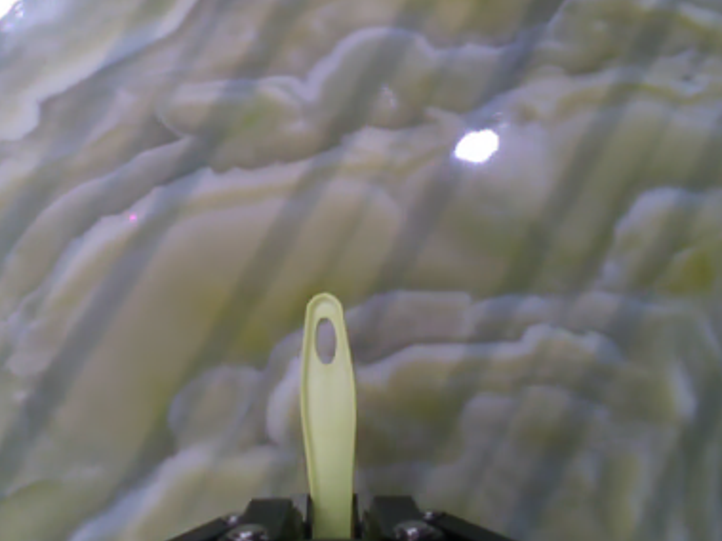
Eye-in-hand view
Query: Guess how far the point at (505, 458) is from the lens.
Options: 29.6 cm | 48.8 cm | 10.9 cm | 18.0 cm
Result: 29.6 cm
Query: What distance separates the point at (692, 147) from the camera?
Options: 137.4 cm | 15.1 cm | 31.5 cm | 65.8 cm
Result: 31.5 cm
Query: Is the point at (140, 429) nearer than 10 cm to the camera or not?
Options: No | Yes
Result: No
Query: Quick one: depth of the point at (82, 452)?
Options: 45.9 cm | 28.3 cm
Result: 28.3 cm
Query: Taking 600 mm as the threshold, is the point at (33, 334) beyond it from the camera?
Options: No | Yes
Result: No
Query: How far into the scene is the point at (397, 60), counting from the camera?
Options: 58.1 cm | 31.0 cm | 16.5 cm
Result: 31.0 cm
